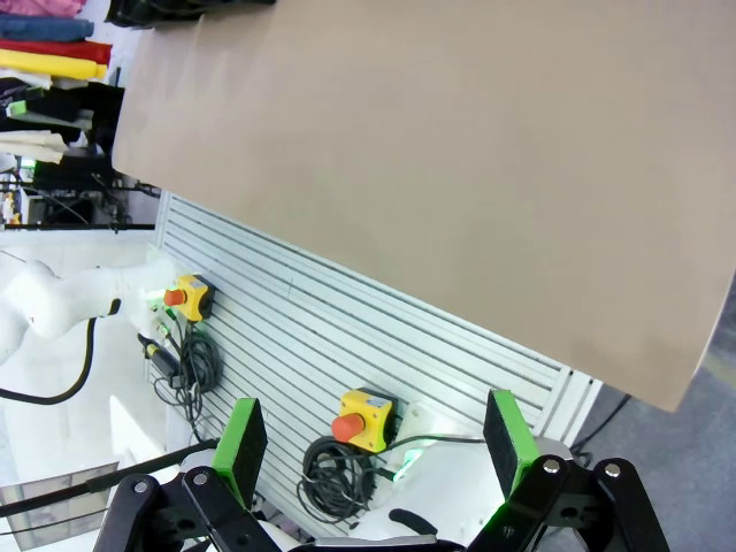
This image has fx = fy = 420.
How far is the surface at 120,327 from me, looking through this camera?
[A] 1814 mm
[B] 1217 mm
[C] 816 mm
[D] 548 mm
A
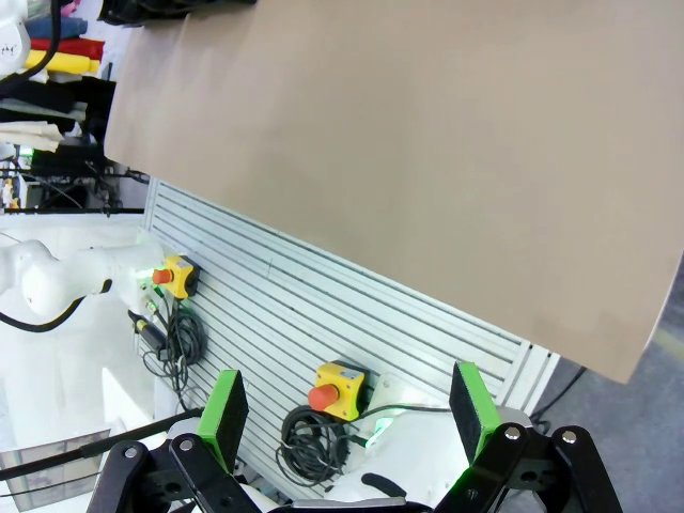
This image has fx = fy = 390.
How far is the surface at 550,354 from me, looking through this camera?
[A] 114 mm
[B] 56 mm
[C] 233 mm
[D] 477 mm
D
